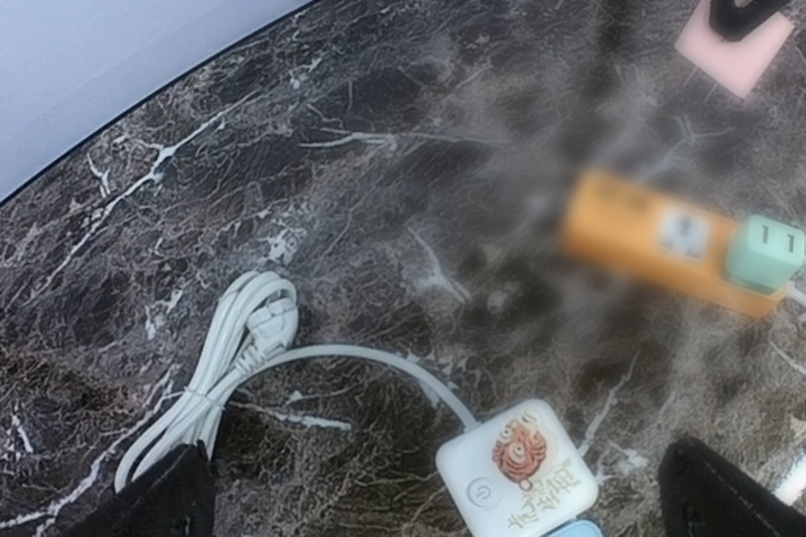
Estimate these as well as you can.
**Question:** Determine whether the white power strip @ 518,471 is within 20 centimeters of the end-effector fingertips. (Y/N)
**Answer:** Y

